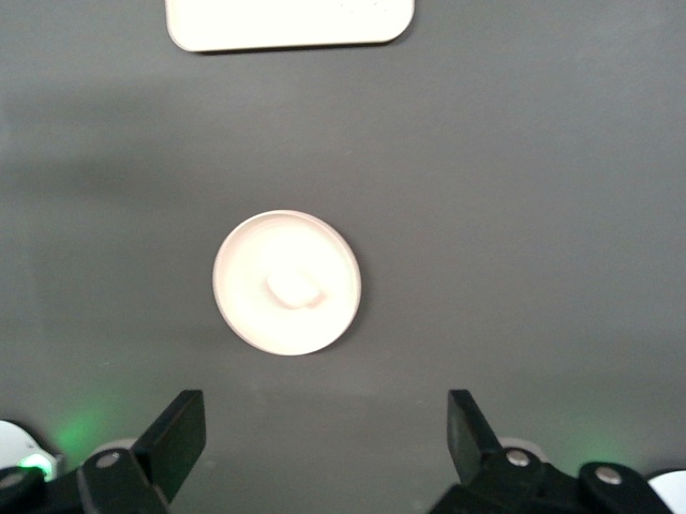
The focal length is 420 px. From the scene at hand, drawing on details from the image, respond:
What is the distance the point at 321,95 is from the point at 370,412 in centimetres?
43.9

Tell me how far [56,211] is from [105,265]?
0.341ft

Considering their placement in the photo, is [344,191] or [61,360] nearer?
[344,191]

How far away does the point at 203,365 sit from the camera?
615mm

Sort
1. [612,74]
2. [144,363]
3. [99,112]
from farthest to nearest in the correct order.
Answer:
[144,363] > [99,112] > [612,74]

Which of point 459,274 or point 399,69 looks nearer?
point 399,69

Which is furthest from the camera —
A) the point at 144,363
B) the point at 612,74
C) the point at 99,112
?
the point at 144,363

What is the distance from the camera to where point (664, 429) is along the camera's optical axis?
548mm

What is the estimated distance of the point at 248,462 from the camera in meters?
0.64

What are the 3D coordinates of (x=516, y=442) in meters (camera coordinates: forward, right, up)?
(0.570, 0.236, -0.255)

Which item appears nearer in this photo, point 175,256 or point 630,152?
point 630,152

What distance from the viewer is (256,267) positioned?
0.57m

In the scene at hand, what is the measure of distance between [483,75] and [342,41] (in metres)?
0.18

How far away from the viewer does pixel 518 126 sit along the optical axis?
1.644 feet

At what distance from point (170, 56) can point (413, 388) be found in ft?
1.81

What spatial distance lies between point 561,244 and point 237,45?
47.9cm

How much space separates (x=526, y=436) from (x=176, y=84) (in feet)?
2.21

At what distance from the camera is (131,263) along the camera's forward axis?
59.9cm

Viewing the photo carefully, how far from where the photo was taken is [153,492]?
0.09 m

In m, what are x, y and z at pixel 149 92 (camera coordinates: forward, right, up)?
(0.548, -0.262, 0.222)

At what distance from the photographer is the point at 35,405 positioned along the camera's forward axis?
2.186 ft

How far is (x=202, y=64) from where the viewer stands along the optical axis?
0.53 meters

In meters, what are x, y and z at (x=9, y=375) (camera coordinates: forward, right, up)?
(0.661, -0.542, -0.188)
